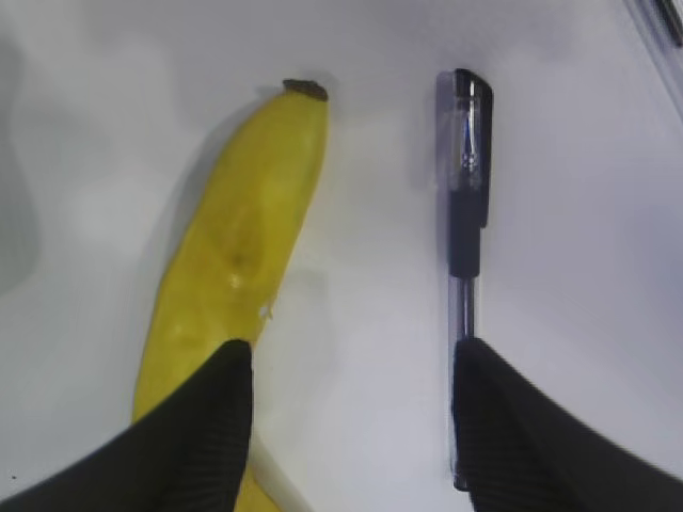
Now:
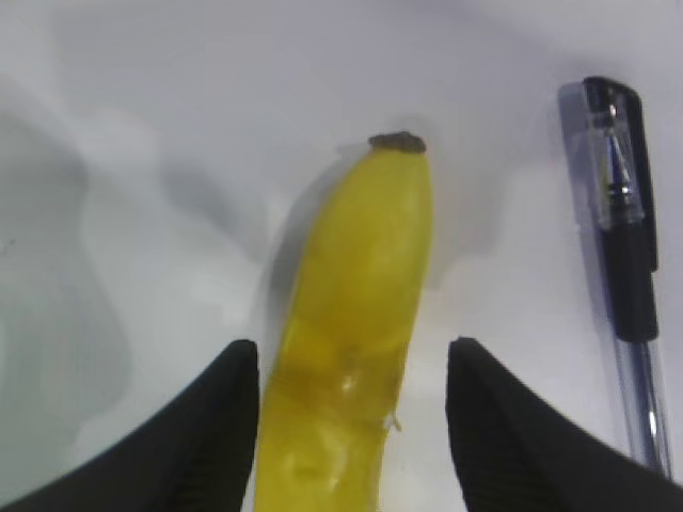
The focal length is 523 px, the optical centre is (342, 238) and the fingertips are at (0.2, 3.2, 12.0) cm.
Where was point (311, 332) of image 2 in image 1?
[210, 229]
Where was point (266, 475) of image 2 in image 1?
[154, 340]
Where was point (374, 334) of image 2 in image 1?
[263, 237]
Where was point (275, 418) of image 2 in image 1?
[169, 295]
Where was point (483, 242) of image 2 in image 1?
[362, 186]
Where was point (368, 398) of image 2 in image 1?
[251, 290]
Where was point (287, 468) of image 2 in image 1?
[174, 336]
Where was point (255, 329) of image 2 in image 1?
[164, 227]
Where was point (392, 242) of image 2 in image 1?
[288, 166]
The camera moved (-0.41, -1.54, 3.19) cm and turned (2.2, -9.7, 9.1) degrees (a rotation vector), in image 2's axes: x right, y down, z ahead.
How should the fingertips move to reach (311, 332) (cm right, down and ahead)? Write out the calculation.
Same point in image 1: (210, 229)
Lens distortion: small
Without the rotation = (210, 229) rotated by (-2.2, 9.7, -9.1) degrees = (303, 263)
Disparity in y = 263 − 332 = -69 px
Pixels from centre = 263 − 238 = 25 px
Depth = (focal length × move down − pixels from centre × move ahead) / disparity = (523 × (-1.54) − 25 × 3.19) / (-69) = (-805.42 − 79.75) / (-69) = -885.17 / (-69) = 12.8 cm
Right of the camera = (x − centre x) × depth / focal length = (311 − 342) × 12.8 / 523 = -0.8 cm
Down from the camera = (y − centre y) × depth / focal length = (332 − 238) × 12.8 / 523 = 2.3 cm
Offset = (right, down, depth) − fingertips = (-0.8, 2.3, 12.8) − (0.2, 3.2, 12.0) = (-1.0, -0.9, 0.8) cm
Would the fingertips close on that exact spot? maybe
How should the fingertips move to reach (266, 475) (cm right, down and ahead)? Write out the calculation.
Same point in image 1: (154, 340)
Lens distortion: small
Without the rotation = (154, 340) rotated by (-2.2, 9.7, -9.1) degrees = (267, 377)
Disparity in y = 377 − 475 = -98 px
Pixels from centre = 377 − 238 = 139 px
Depth = (focal length × move down − pixels from centre × move ahead) / disparity = (523 × (-1.54) − 139 × 3.19) / (-98) = (-805.42 − 443.41) / (-98) = -1248.83 / (-98) = 12.7 cm
Right of the camera = (x − centre x) × depth / focal length = (266 − 342) × 12.7 / 523 = -1.8 cm
Down from the camera = (y − centre y) × depth / focal length = (475 − 238) × 12.7 / 523 = 5.8 cm
Offset = (right, down, depth) − fingertips = (-1.8, 5.8, 12.7) − (0.2, 3.2, 12.0) = (-2.0, 2.6, 0.7) cm
Would the fingertips close on that exact spot? no
